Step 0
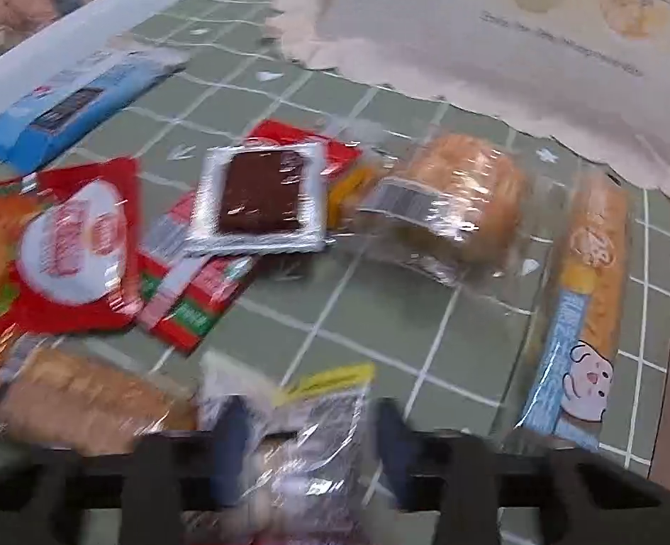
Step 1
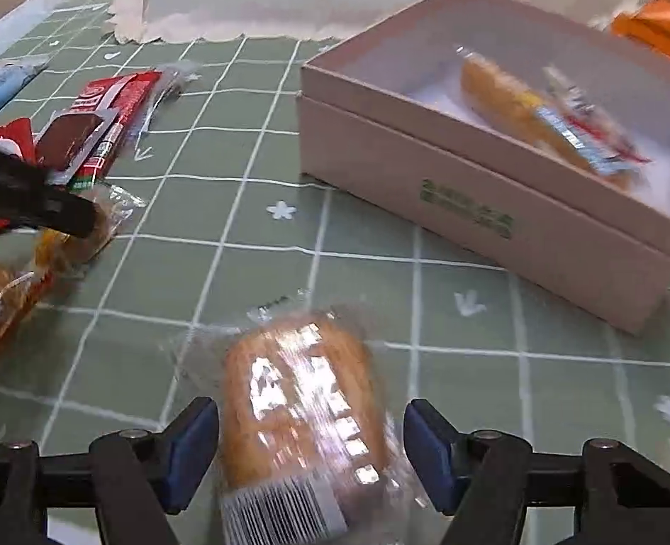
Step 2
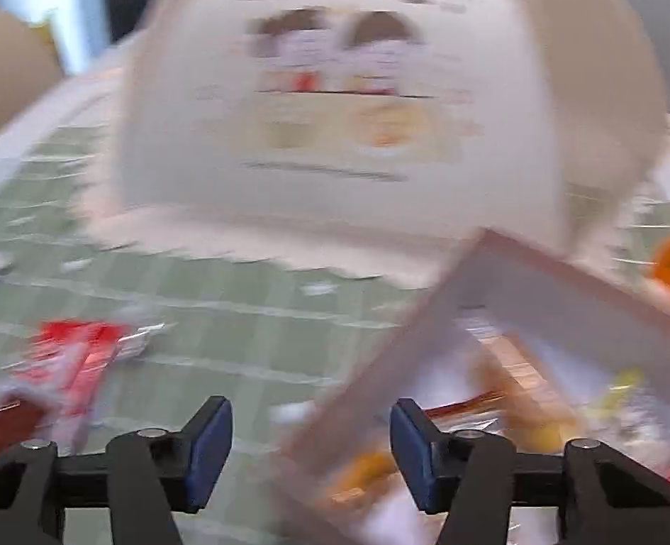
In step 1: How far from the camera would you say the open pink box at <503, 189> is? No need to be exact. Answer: 9 inches.
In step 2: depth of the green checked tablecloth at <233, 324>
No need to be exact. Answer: 13 inches.
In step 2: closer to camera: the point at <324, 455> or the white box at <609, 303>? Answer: The point at <324, 455>.
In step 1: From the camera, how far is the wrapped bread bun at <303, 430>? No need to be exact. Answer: 6 inches.
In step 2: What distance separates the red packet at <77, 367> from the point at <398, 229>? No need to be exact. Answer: 9 inches.
